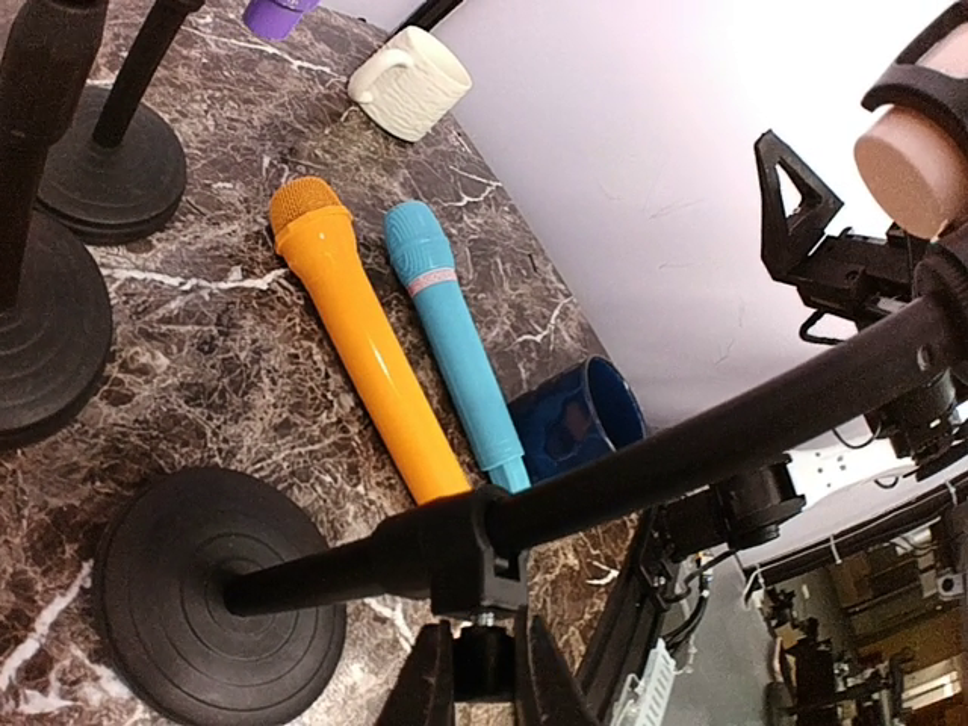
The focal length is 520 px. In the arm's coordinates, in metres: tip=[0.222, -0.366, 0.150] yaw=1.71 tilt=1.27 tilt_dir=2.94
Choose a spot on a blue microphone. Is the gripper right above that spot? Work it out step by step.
Blue microphone: pixel (418, 245)
Going straight down, the gripper lands at: (235, 661)
Offset right in the image ≈ 0.055 m
Offset up in the image ≈ 0.274 m
Image right, in the arm's axes = (cos(yaw), sin(yaw)) = (cos(1.71), sin(1.71)) = (-0.139, 0.990)
Image up, in the arm's axes = (-sin(yaw), cos(yaw)) = (-0.990, -0.139)
Move = offset right × image right + offset up × image up = 0.055 × (-0.139, 0.990) + 0.274 × (-0.990, -0.139) = (-0.279, 0.016) m
Target = tip + move = (0.222, -0.366) + (-0.279, 0.016) = (-0.057, -0.350) m
Length of the move = √((-0.279)² + 0.016²) = 0.279 m
Lined up (within 0.02 m)? 0.279 ≥ 0.02, so no
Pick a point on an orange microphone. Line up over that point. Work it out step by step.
Orange microphone: pixel (310, 220)
Going straight down, the gripper lands at: (235, 661)
Offset right in the image ≈ -0.027 m (as if seen from straight overhead; perspective puts the point's pixel right of the landing spot)
Offset up in the image ≈ 0.219 m
Image right, in the arm's axes = (cos(yaw), sin(yaw)) = (cos(1.71), sin(1.71)) = (-0.139, 0.990)
Image up, in the arm's axes = (-sin(yaw), cos(yaw)) = (-0.990, -0.139)
Move = offset right × image right + offset up × image up = -0.027 × (-0.139, 0.990) + 0.219 × (-0.990, -0.139) = (-0.213, -0.057) m
Target = tip + move = (0.222, -0.366) + (-0.213, -0.057) = (0.009, -0.423) m
Length of the move = √((-0.213)² + (-0.057)²) = 0.220 m
Lined up already (within 0.02 m)? 0.220 ≥ 0.02, so no
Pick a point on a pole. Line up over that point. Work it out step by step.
Pole: pixel (167, 18)
Going straight down, the gripper lands at: (235, 661)
Offset right in the image ≈ -0.146 m
Offset up in the image ≈ 0.196 m
Image right, in the arm's axes = (cos(yaw), sin(yaw)) = (cos(1.71), sin(1.71)) = (-0.139, 0.990)
Image up, in the arm's axes = (-sin(yaw), cos(yaw)) = (-0.990, -0.139)
Move = offset right × image right + offset up × image up = -0.146 × (-0.139, 0.990) + 0.196 × (-0.990, -0.139) = (-0.174, -0.172) m
Target = tip + move = (0.222, -0.366) + (-0.174, -0.172) = (0.048, -0.538) m
Length of the move = √((-0.174)² + (-0.172)²) = 0.245 m
Lined up already (within 0.02 m)? 0.245 ≥ 0.02, so no
